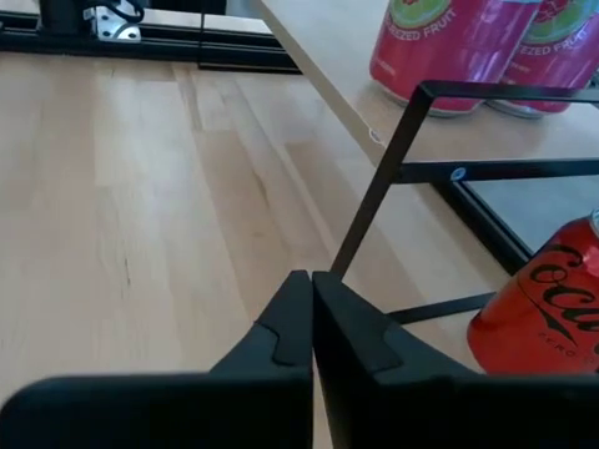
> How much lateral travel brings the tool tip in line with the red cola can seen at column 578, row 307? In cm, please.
14.7 right
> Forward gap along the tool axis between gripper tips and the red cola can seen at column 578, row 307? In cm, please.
8.2
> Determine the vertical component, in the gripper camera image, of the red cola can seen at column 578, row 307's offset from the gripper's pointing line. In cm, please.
5.7 down
